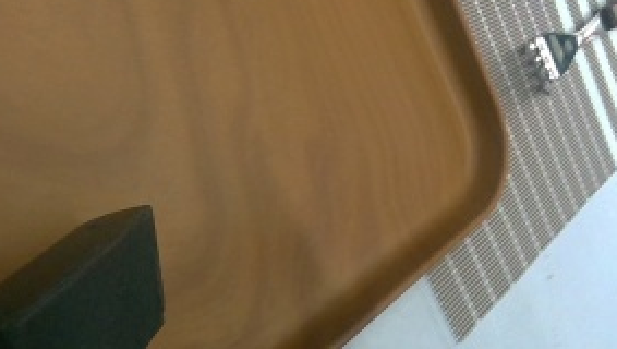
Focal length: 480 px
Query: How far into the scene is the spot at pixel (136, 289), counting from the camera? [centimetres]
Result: Approx. 8.2 cm
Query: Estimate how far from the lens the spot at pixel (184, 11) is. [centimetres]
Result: Approx. 13.0 cm
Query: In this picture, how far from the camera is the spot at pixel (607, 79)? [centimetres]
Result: Approx. 25.3 cm
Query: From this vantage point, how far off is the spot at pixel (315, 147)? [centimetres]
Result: Approx. 14.4 cm
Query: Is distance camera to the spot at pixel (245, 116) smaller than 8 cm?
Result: No
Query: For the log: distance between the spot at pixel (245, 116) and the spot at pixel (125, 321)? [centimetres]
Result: Approx. 7.0 cm
